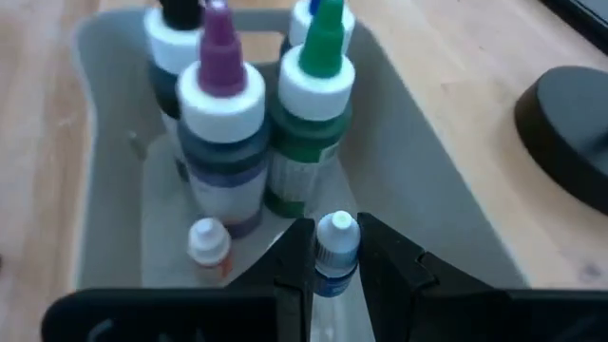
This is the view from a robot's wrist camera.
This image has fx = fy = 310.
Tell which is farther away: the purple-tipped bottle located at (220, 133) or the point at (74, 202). point at (74, 202)
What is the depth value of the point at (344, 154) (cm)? 21.0
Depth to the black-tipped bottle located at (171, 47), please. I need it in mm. 112
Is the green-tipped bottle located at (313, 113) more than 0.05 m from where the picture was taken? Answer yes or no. Yes.
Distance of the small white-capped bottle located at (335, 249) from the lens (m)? 0.092
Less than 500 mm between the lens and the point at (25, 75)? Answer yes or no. Yes.
